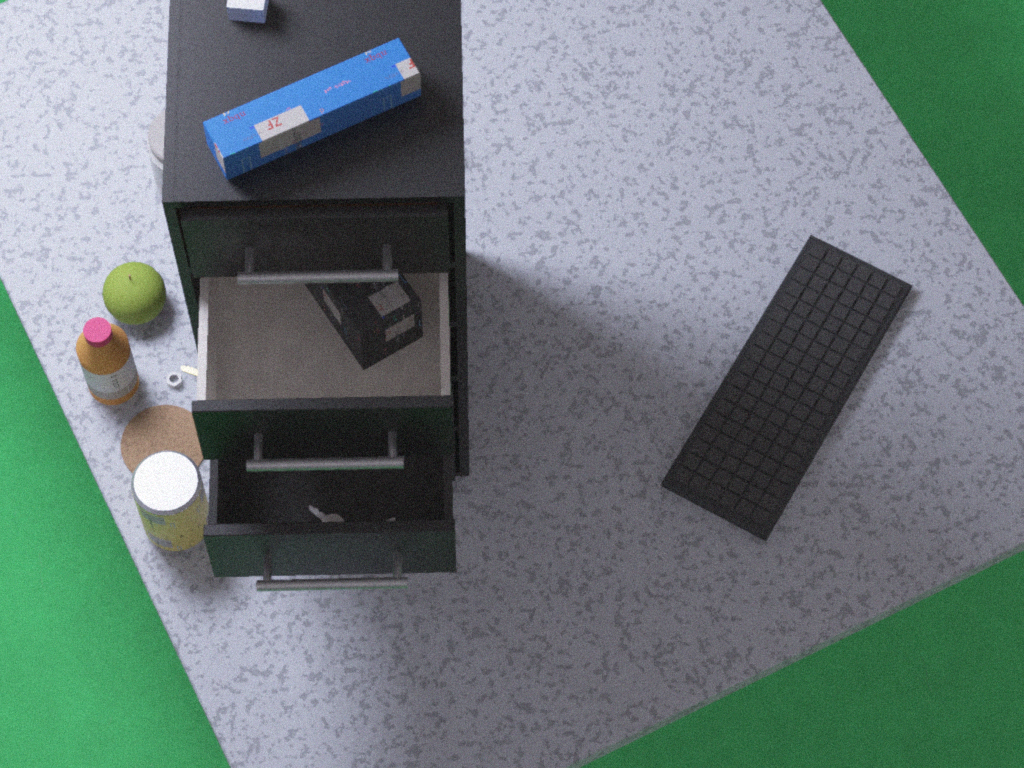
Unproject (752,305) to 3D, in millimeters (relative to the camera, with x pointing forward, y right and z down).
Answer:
(2821, 273, -89)

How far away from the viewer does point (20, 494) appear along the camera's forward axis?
3377 mm

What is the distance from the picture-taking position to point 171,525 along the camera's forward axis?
102.96 inches

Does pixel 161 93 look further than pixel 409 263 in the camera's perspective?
Yes

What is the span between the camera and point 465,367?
2479 mm

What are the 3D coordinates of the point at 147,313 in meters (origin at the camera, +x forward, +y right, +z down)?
(2.764, -0.406, -0.078)

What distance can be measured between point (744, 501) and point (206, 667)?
1.986ft

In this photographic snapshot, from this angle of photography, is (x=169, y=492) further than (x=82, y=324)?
No

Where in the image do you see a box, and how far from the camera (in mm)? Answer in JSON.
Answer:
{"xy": [312, 108], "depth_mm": 2163}

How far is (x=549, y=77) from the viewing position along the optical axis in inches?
116.11

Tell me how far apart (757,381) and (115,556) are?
1.02 meters

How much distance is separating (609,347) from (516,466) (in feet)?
0.59

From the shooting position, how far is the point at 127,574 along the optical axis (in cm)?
332.8

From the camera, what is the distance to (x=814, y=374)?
2769 mm

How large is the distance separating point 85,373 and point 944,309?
966mm

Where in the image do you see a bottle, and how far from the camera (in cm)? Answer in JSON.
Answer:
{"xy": [107, 362], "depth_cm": 267.4}

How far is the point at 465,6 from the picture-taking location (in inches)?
117.77

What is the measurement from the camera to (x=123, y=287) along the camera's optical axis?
275.1 centimetres

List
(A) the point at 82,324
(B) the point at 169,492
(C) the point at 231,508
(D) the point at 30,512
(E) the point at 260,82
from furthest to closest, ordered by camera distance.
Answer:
(D) the point at 30,512 → (A) the point at 82,324 → (B) the point at 169,492 → (C) the point at 231,508 → (E) the point at 260,82
